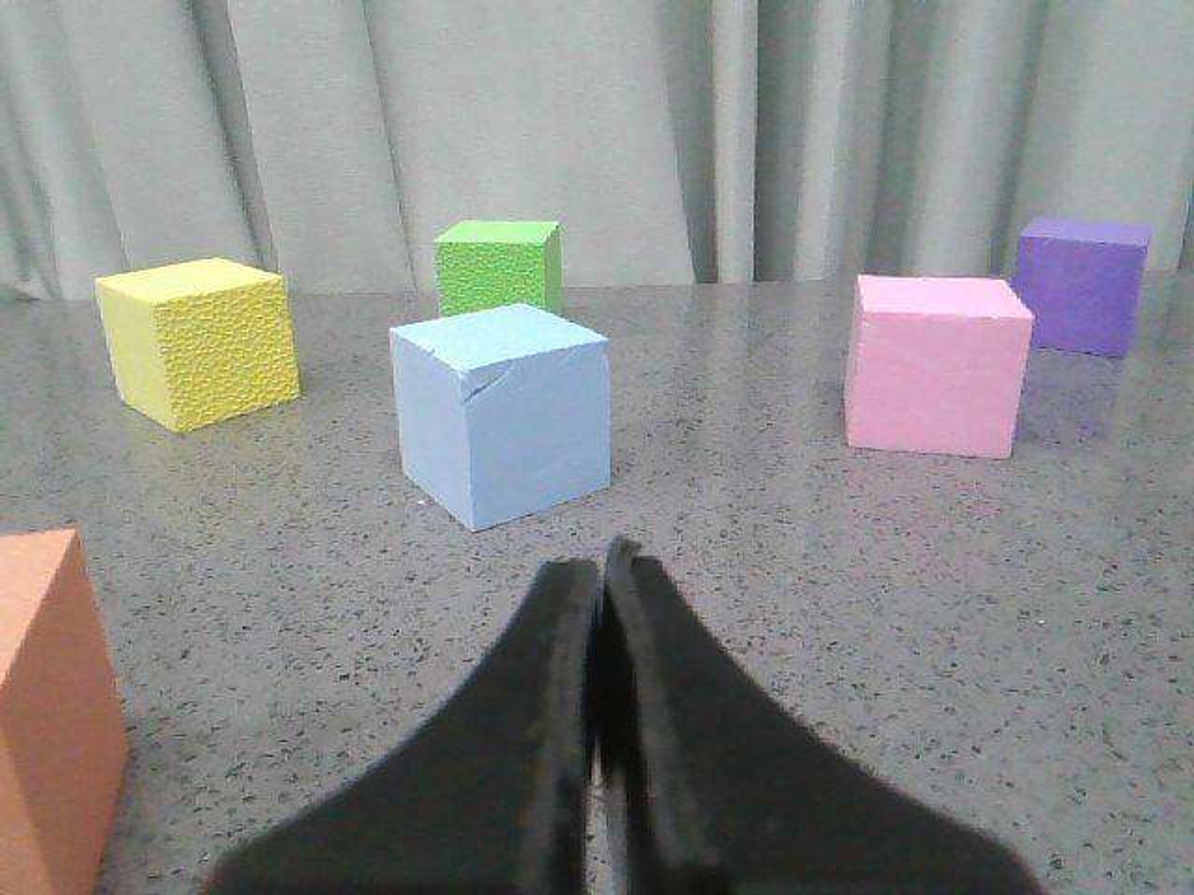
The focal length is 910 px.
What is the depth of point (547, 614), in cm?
10.1
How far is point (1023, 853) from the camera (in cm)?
19.2
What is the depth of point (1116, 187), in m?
0.650
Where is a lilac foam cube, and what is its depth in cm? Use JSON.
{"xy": [1079, 269], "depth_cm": 47.9}
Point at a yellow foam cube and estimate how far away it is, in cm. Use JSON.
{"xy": [200, 340], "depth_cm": 40.1}
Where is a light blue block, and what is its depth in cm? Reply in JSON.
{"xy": [504, 386], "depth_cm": 30.9}
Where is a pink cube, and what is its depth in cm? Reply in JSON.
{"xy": [939, 344], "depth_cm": 35.8}
